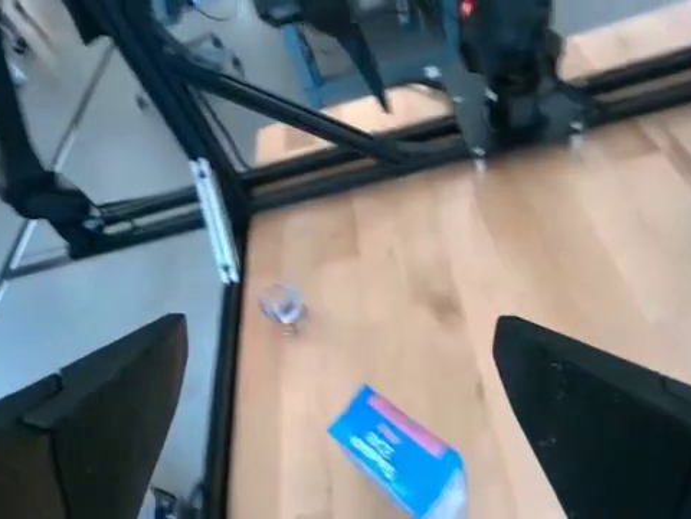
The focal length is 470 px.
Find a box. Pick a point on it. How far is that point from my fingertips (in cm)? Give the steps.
Where the fingertips would meet: pixel (347, 336), depth: about 10.9 cm
Box: pixel (398, 453), depth: about 27.4 cm
Ahead = object depth - fingertip depth = 27.4 - 10.9 = 16.5 cm
Right of the fingertips: about 4.6 cm
Down from the fingertips: about 9.7 cm
Total distance = sqrt(ahead^2 + right^2 + down^2) = sqrt(16.5^2 + 4.6^2 + 9.7^2) = 19.7 cm
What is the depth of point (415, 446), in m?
0.273
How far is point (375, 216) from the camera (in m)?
0.563
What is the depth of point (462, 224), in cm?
51.4
